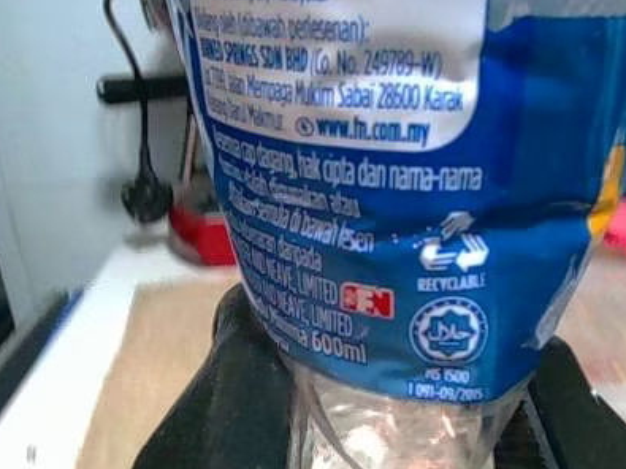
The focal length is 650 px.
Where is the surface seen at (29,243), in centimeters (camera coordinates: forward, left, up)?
(73.5, 32.3, -1.0)

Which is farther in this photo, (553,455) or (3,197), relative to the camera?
(3,197)

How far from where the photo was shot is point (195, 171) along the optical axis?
60.3 centimetres

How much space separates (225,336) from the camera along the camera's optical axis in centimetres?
7.5

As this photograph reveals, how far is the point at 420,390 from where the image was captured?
6.3 cm

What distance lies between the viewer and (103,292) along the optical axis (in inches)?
20.08

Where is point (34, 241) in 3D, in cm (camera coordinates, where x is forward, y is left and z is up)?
(73.5, 31.7, -0.9)

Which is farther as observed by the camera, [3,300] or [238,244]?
[3,300]

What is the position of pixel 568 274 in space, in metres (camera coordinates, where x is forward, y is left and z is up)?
(0.060, -0.024, -0.004)

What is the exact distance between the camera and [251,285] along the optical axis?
0.071 metres

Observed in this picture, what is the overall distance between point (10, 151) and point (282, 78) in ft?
2.367

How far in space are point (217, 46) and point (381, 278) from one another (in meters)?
0.027

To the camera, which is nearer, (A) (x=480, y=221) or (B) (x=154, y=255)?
(A) (x=480, y=221)

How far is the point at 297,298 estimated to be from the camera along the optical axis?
0.064 metres

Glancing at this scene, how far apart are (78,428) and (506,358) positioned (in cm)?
30.6

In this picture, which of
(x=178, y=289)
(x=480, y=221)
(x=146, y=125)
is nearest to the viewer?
(x=480, y=221)

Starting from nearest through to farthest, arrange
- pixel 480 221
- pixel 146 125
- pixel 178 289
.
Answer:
pixel 480 221
pixel 178 289
pixel 146 125

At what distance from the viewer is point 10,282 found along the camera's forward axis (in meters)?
0.729

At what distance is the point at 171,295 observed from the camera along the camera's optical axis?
0.488m

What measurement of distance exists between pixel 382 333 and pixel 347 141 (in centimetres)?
1.8

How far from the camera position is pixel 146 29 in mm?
617

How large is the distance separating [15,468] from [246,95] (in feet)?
0.960

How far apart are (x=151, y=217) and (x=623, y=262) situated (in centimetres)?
41.6
